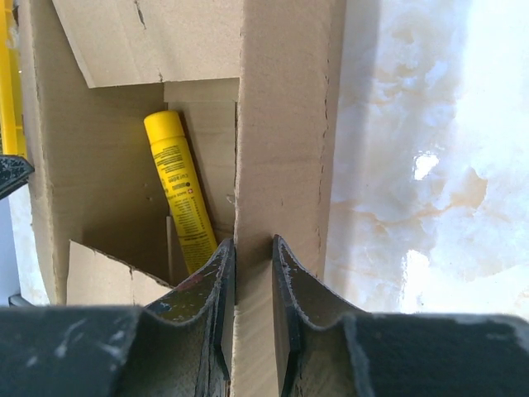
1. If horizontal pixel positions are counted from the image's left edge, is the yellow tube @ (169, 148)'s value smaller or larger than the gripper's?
smaller
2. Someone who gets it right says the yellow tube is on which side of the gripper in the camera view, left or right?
left
